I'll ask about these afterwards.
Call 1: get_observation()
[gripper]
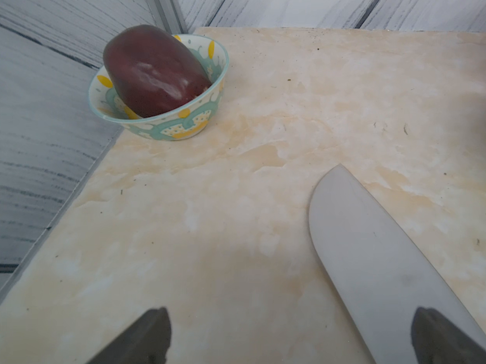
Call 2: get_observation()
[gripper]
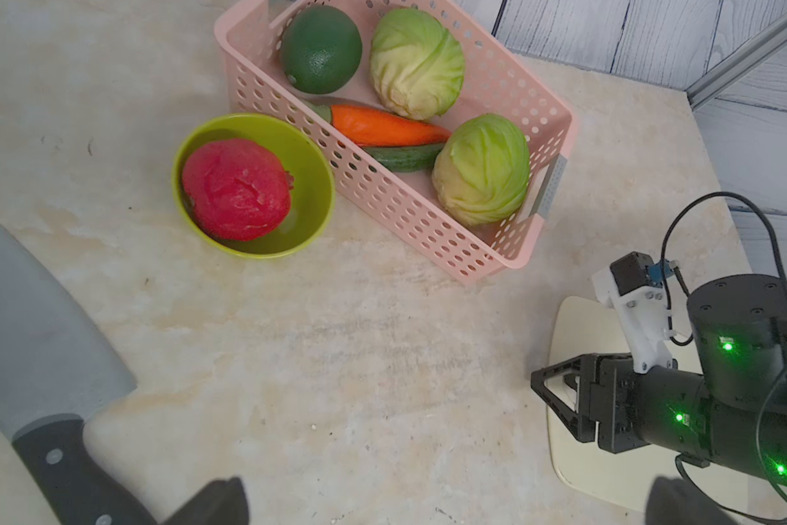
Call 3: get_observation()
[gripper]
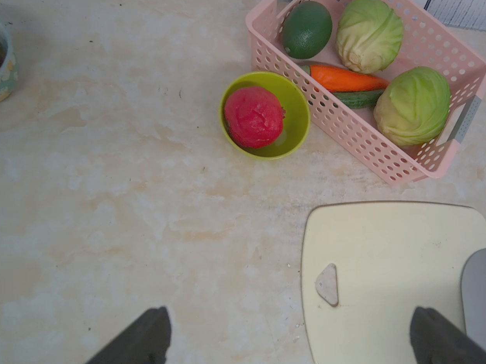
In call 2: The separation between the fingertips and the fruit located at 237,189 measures 25.4 cm.
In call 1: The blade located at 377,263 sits 9.9 cm from the gripper's fingertips.
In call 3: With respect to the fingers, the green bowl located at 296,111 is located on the right.
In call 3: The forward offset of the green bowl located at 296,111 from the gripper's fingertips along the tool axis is 27.0 cm.
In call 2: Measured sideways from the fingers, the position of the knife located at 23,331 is 25.9 cm to the left.
